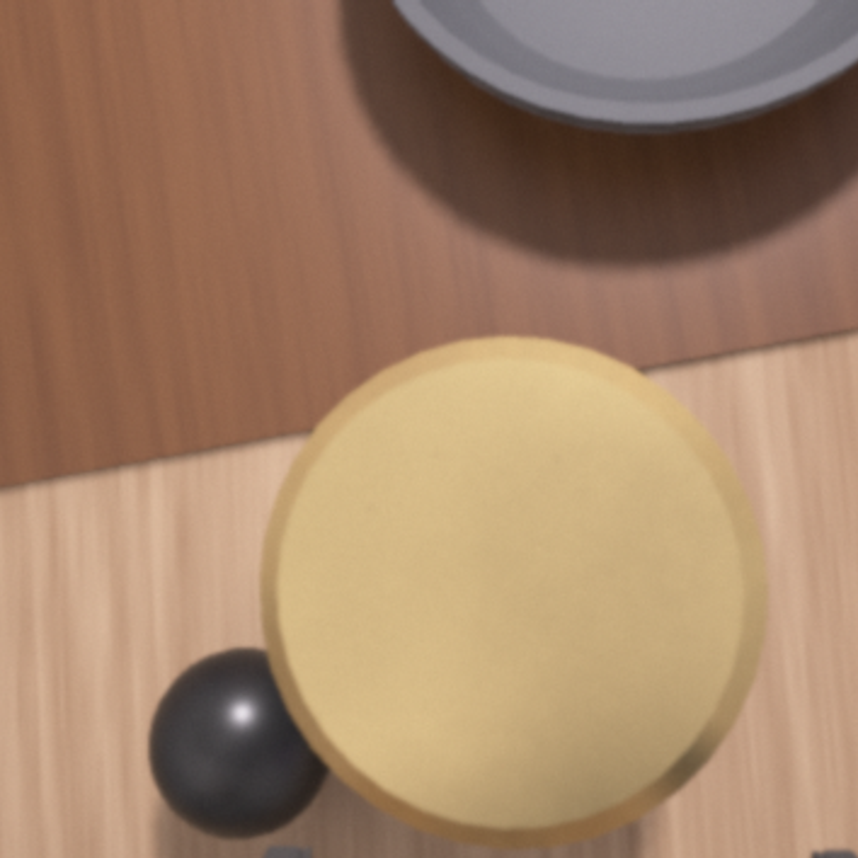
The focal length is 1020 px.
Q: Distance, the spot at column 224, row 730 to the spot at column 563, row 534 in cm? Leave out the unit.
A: 10.8
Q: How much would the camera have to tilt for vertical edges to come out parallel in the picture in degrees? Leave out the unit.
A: 80
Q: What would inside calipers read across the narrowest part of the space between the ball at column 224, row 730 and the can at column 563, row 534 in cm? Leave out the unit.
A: 1.9
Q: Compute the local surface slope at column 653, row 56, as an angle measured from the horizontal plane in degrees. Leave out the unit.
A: 0
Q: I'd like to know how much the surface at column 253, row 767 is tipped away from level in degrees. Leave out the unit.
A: 24
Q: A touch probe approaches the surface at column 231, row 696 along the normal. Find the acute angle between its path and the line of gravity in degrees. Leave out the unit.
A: 38
